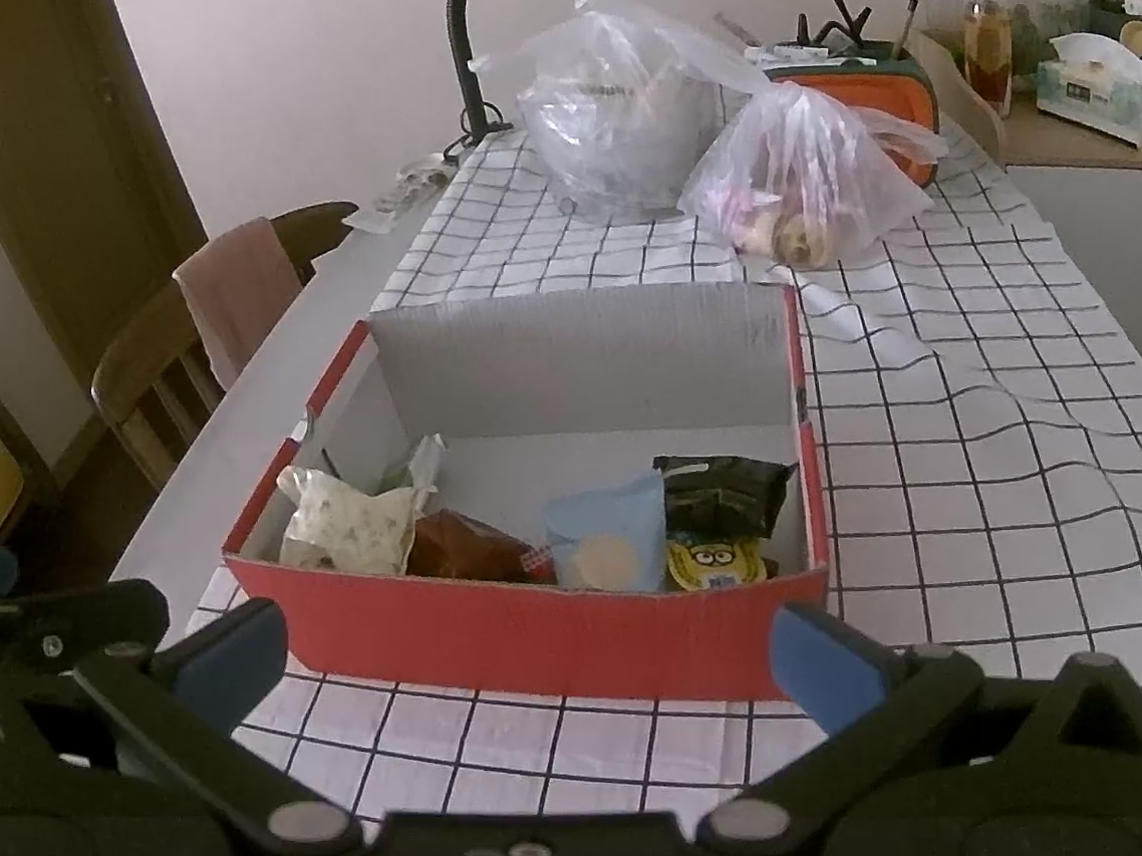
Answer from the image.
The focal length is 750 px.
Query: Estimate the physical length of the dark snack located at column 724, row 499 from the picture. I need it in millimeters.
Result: I'd say 58 millimeters.
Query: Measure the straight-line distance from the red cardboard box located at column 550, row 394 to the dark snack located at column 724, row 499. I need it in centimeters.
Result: I get 18.6 centimeters.
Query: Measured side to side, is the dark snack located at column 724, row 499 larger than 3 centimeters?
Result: yes
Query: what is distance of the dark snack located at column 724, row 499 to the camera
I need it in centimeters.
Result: It's 34.7 centimeters away.
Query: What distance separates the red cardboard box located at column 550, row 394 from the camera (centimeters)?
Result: Roughly 50.6 centimeters from the viewpoint.
